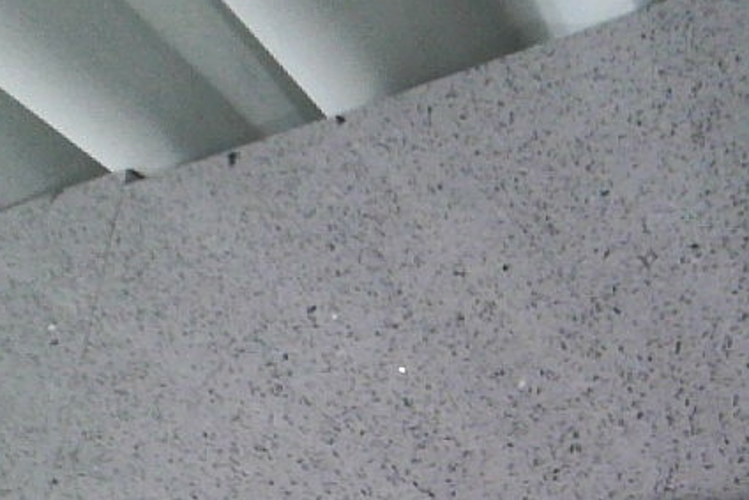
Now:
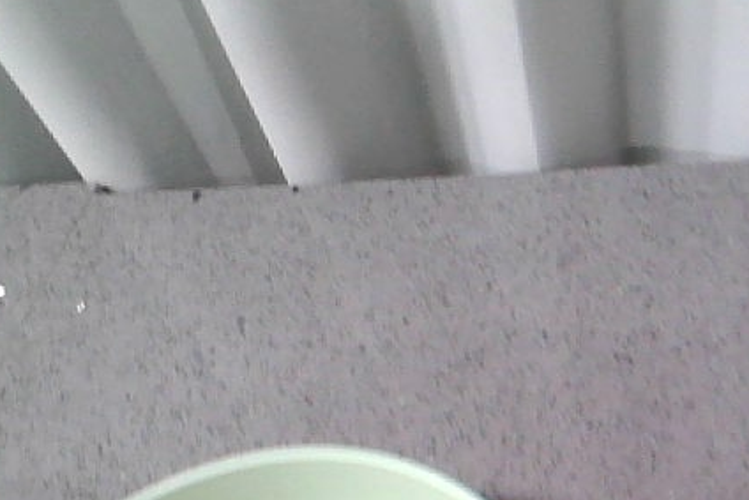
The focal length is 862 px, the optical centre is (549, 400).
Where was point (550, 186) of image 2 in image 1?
[658, 25]
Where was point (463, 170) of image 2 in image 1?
[538, 35]
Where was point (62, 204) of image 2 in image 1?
[96, 205]
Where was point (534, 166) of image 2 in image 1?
[628, 4]
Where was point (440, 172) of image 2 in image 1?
[510, 46]
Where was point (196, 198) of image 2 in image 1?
[233, 162]
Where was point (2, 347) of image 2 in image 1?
[66, 397]
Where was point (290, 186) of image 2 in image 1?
[332, 117]
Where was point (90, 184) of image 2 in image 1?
[119, 174]
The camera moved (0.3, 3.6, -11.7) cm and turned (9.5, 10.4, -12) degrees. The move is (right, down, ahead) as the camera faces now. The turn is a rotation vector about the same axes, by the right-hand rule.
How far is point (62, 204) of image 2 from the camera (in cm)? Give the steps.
Same point in image 1: (96, 205)
Lens distortion: small
With the camera's turn undone = (96, 205) rotated by (-9.5, -10.4, 12) degrees = (-63, 223)
Parallax in x = -63 - 62 = -125 px
Pixels from centre = -63 - 549 = -612 px
Depth = (focal length × move right - pixels from centre × move ahead) / parallax = (862 × 0.3 - (-612) × (-11.7)) / (-125) = (258.6 - 7160.4) / (-125) = -6901.8 / (-125) = 55.2 cm
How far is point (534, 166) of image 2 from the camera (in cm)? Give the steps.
Same point in image 1: (628, 4)
Lens distortion: small
With the camera's turn undone = (628, 4) rotated by (-9.5, -10.4, 12) degrees = (533, 175)
Parallax in y = 175 - 166 = 9 px, too small to triangulate
Depth ≈ 52.4 cm
